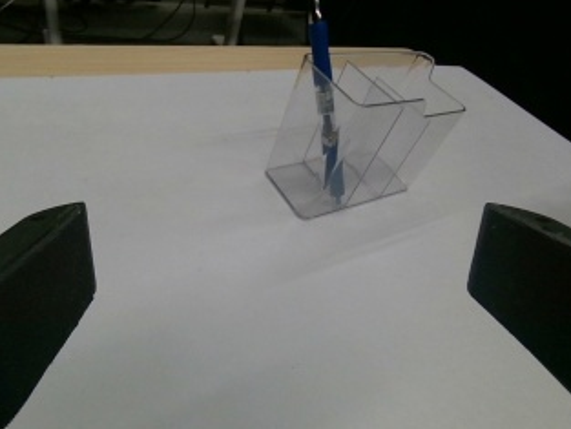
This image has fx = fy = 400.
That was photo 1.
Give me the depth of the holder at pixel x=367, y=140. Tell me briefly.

The depth of the holder at pixel x=367, y=140 is 26.1 centimetres.

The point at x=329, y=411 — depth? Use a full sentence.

The camera is separated from the point at x=329, y=411 by 20.8 centimetres.

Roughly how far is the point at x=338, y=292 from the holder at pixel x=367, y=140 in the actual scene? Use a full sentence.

The point at x=338, y=292 and the holder at pixel x=367, y=140 sit about 10.2 centimetres from each other.

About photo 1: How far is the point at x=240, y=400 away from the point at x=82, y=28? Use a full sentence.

The distance separating the point at x=240, y=400 and the point at x=82, y=28 is roughly 183.8 centimetres.

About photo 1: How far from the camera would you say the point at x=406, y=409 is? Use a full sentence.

As far as I can tell, the point at x=406, y=409 is 22.3 centimetres from the camera.

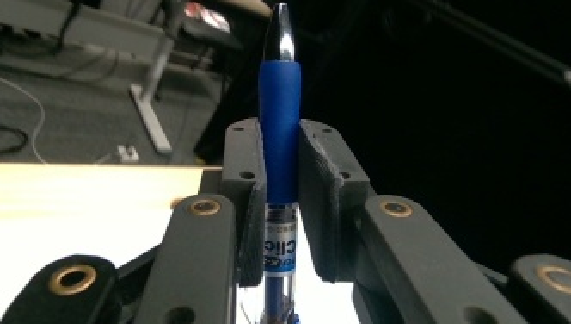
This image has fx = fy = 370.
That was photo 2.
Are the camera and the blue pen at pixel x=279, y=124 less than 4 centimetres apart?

no

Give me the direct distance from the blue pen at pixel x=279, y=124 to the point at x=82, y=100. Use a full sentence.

The vector from the blue pen at pixel x=279, y=124 to the point at x=82, y=100 has a length of 170.1 centimetres.

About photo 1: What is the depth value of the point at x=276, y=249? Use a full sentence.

In camera coordinates, the point at x=276, y=249 has a depth of 27.3 centimetres.

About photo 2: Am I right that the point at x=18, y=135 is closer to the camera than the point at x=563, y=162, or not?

no

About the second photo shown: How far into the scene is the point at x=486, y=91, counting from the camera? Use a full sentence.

The distance from the camera to the point at x=486, y=91 comes out to 108.5 centimetres.

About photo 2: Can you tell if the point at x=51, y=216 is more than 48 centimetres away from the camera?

no

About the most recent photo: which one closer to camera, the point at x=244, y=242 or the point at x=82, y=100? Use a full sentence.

Between the point at x=244, y=242 and the point at x=82, y=100, the one more in the foreground is the point at x=244, y=242.

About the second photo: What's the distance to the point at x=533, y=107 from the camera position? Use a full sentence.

In camera coordinates, the point at x=533, y=107 has a depth of 101.7 centimetres.

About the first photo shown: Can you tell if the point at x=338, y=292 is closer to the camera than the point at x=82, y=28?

yes

